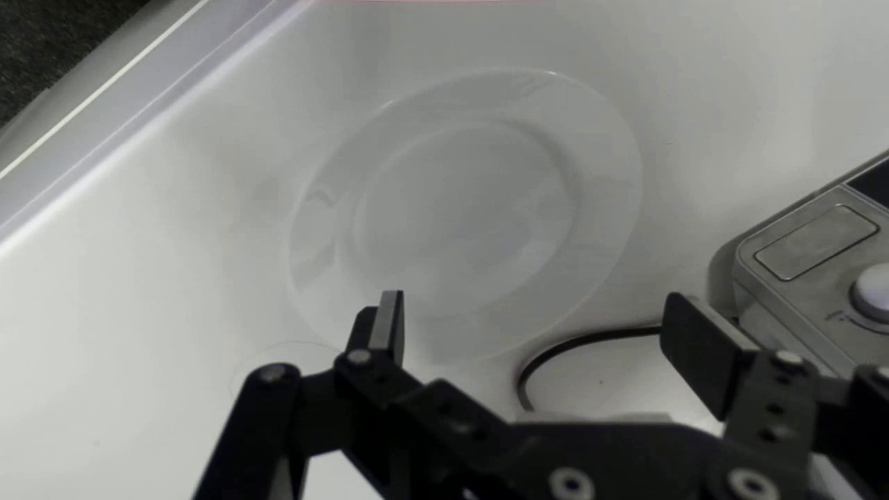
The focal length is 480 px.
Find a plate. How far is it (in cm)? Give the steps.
Position in the image: (462, 208)
Edge pixels: (293, 291), (639, 146)
Apparent size = sqrt((639 - 293)^2 + (291 - 146)^2) = 375 px
Actual size: about 19.9 cm
Depth = focal length * actual size / apparent size = 480 * 19.9 / 375 = 25.5 cm
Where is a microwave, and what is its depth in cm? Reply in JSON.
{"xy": [812, 251], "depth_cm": 28.7}
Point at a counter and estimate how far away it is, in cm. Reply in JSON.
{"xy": [701, 91], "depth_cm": 24.2}
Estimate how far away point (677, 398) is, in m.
0.482
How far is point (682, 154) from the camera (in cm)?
26.7
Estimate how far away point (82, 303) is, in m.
0.224
